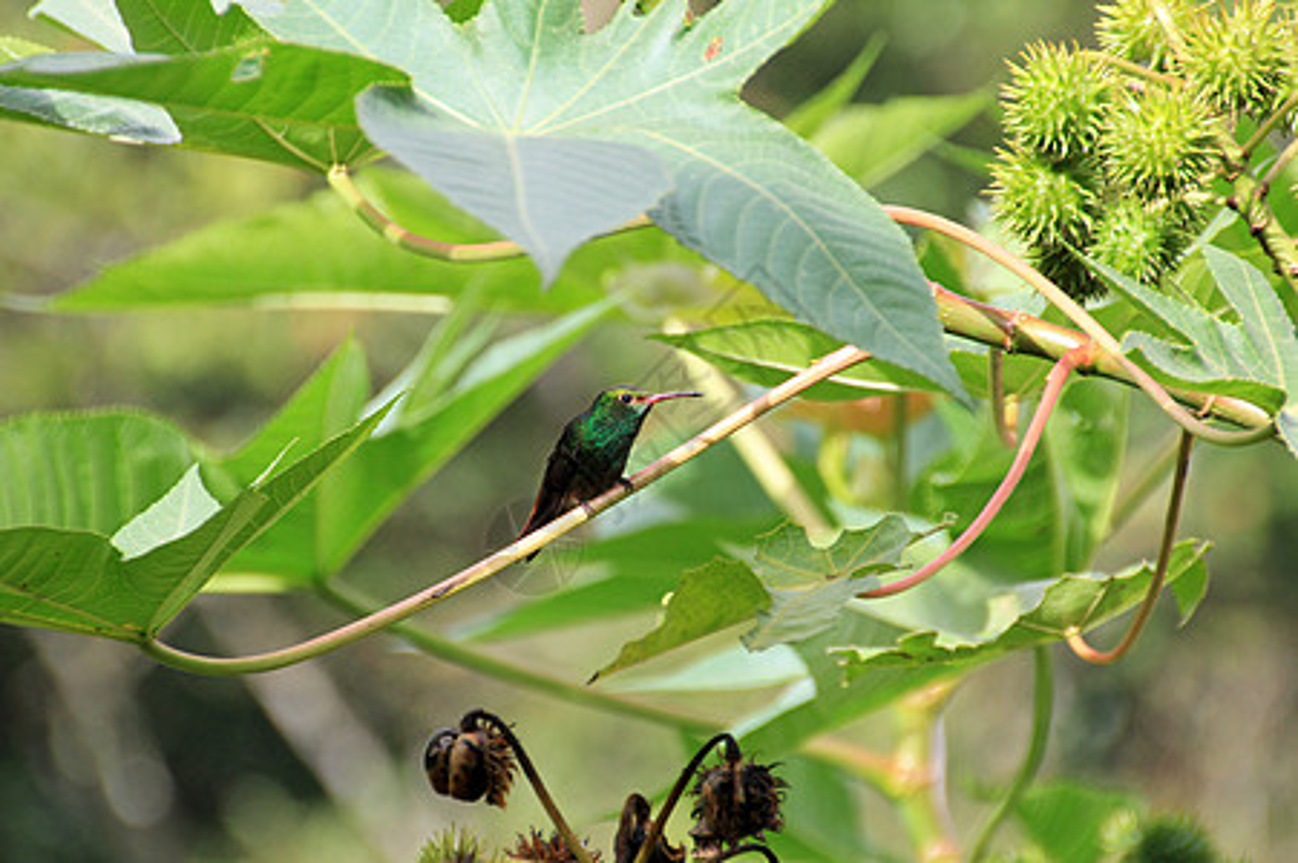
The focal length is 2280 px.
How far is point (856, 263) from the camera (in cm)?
40.3
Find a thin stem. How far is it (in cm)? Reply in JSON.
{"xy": [516, 545], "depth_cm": 46.4}
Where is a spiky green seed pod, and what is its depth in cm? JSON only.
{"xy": [1057, 102], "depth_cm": 50.2}
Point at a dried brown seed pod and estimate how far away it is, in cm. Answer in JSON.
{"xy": [735, 804], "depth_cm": 48.1}
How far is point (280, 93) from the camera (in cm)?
44.3
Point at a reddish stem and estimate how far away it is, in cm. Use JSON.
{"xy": [1008, 478], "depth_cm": 46.4}
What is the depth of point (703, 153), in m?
0.427
